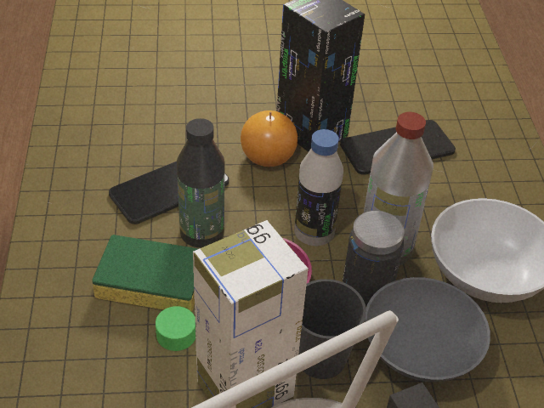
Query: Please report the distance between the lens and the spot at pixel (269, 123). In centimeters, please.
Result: 109.5 cm
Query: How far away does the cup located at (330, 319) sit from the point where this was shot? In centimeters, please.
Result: 92.2 cm
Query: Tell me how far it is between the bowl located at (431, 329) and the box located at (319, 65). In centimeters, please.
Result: 34.7 cm
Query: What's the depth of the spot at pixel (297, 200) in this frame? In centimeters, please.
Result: 101.4 cm
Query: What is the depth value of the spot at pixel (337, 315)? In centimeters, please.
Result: 91.5 cm
